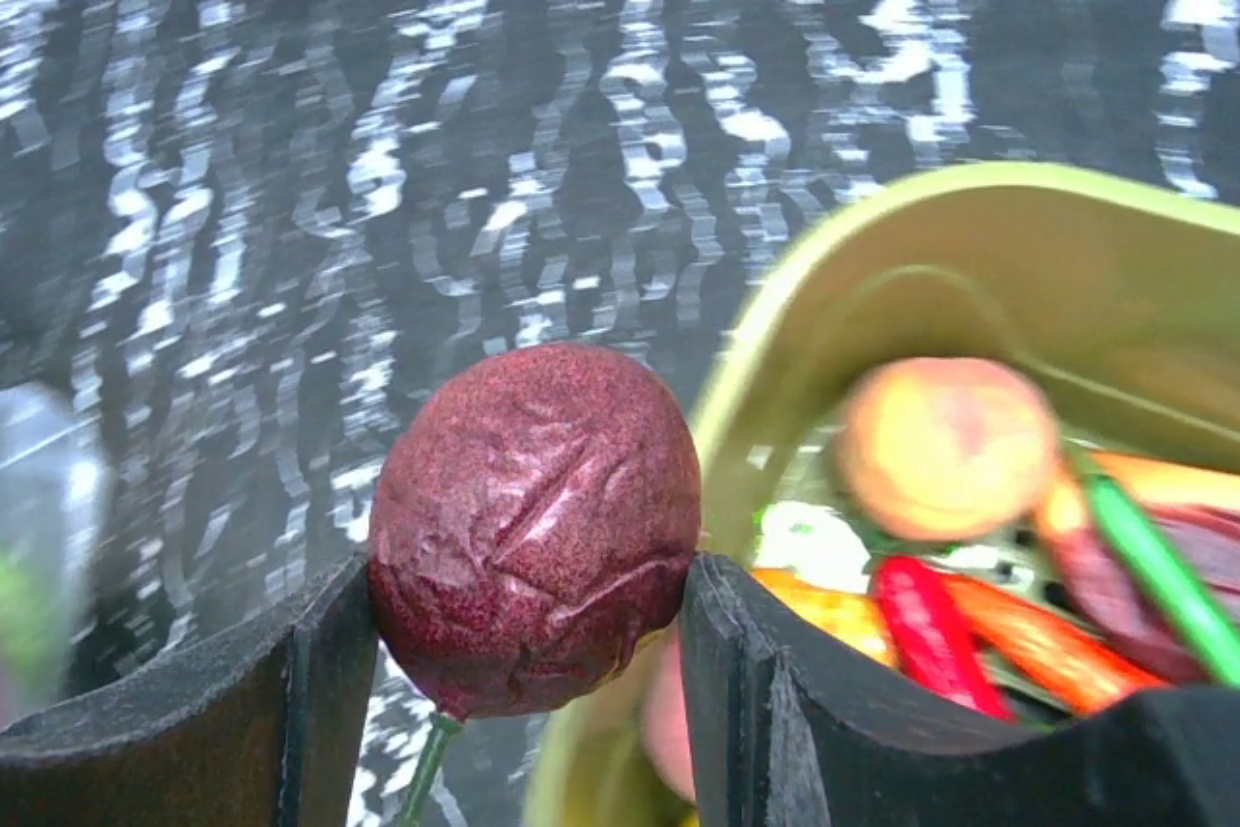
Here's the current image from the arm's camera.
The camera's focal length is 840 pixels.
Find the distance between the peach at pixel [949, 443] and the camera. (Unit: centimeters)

30.1 cm

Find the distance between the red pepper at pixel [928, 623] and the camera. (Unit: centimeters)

32.5 cm

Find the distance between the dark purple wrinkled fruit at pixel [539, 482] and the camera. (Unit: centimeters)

12.2 cm

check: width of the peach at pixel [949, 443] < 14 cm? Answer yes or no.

Yes

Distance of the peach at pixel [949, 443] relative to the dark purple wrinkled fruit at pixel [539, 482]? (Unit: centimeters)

22.7 cm

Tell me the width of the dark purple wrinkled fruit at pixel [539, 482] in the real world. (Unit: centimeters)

5.2 cm

